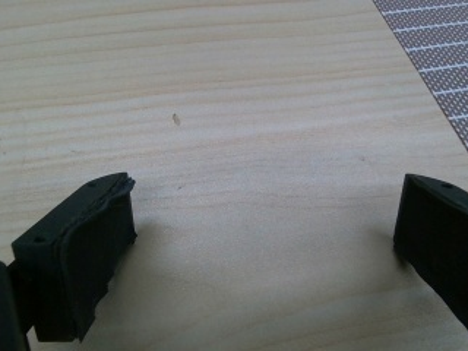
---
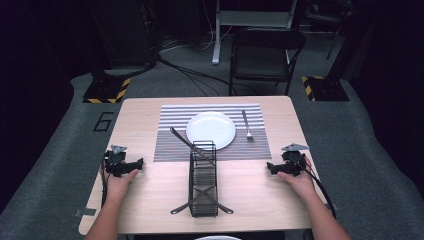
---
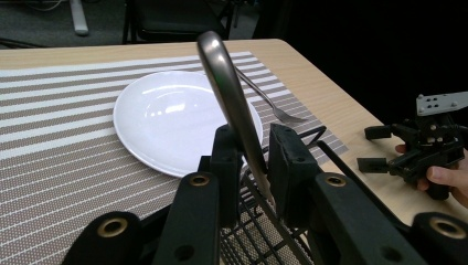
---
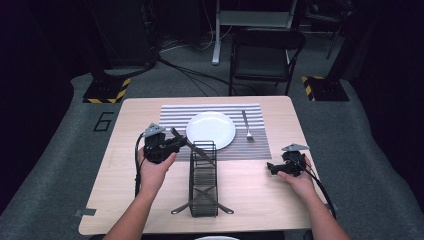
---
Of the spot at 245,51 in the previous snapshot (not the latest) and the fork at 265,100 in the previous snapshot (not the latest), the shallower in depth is the fork at 265,100 in the previous snapshot (not the latest).
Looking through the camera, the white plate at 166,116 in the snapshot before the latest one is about 33.3cm away.
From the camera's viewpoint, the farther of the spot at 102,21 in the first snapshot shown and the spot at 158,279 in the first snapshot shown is the spot at 102,21 in the first snapshot shown.
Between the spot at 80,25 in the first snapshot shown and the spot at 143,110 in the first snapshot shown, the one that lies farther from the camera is the spot at 80,25 in the first snapshot shown.
